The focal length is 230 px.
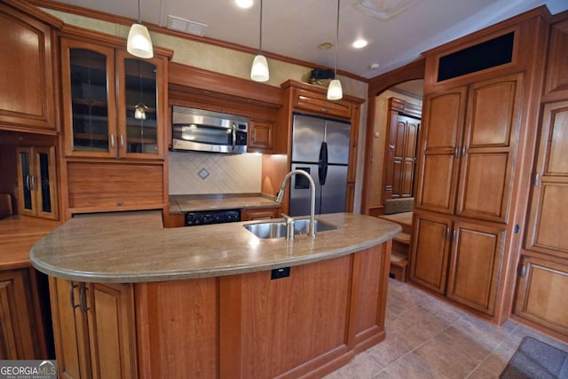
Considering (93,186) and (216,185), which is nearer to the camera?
(93,186)

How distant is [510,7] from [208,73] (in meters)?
2.92

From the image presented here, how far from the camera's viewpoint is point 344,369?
5.28 ft

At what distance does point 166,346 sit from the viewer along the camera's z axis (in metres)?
1.08

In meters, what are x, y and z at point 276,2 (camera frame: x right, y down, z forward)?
(-0.07, -1.63, 2.01)

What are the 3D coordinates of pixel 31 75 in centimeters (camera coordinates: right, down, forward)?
(-181, -81, 165)

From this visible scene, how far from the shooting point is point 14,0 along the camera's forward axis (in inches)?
58.5

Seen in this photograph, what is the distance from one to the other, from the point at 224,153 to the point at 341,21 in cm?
189

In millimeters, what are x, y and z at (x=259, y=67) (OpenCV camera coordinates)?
(-166, -835, 1573)

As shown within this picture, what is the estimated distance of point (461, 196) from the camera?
2373 mm

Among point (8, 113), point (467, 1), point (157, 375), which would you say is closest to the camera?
point (157, 375)

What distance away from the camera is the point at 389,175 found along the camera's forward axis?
4.41m

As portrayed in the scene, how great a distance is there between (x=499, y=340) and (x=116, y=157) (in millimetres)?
3646

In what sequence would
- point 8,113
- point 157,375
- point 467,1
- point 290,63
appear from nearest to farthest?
point 157,375 < point 8,113 < point 467,1 < point 290,63

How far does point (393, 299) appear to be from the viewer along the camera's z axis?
2.54 metres

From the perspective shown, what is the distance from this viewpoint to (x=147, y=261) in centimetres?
103

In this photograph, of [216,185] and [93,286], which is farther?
[216,185]

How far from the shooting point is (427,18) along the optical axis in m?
2.18

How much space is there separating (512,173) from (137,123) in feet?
11.1

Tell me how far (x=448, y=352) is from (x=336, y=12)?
304 centimetres

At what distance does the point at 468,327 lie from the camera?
2115 mm

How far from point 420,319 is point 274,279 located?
1.81m

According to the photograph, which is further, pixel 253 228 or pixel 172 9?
pixel 172 9
